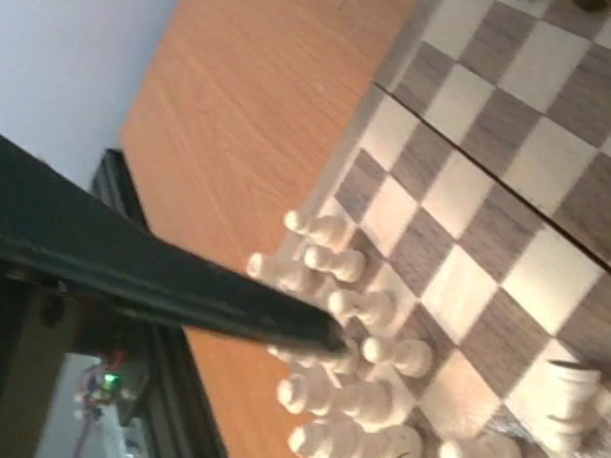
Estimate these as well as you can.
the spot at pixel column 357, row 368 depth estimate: 12 in
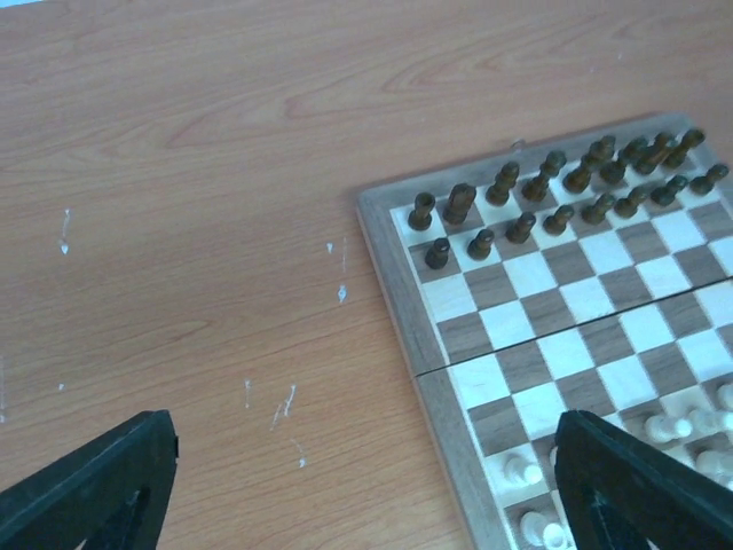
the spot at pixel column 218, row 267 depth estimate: 13 in
